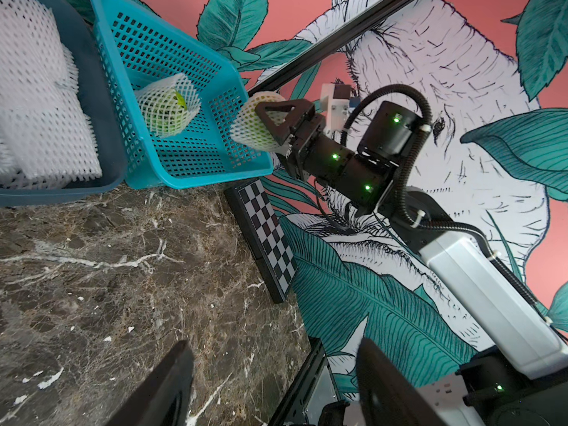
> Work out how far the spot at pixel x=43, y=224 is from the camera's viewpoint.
roughly 274 millimetres
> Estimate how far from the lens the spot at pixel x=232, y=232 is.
roughly 572 millimetres
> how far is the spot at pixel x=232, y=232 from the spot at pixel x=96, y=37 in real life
roughly 381 millimetres
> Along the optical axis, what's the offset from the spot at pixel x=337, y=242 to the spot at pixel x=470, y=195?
roughly -135 millimetres
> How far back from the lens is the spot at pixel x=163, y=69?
roughly 474 millimetres
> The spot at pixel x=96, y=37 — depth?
roughly 320 millimetres
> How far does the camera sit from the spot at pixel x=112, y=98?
roughly 321 millimetres
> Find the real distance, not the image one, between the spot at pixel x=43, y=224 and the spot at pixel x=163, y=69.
roughly 336 millimetres
